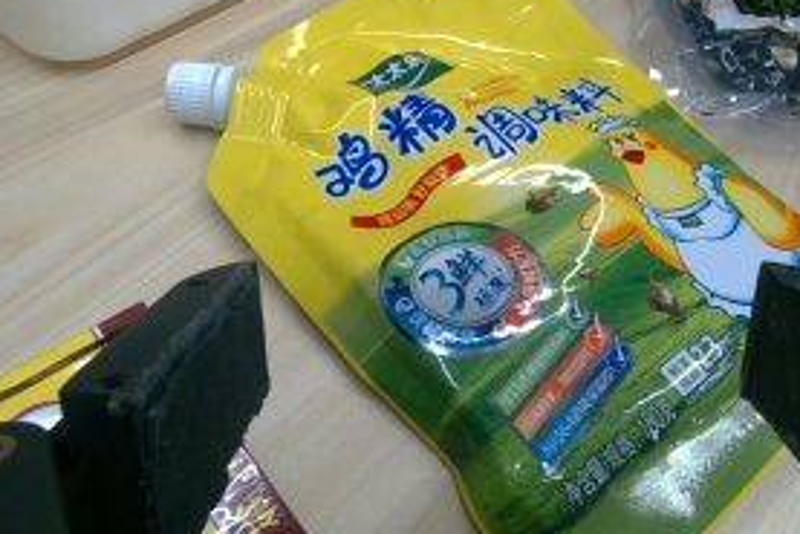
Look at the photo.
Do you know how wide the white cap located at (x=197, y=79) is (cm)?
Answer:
2 cm
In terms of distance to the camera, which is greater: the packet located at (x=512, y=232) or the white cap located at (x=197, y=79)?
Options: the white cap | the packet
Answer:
the white cap
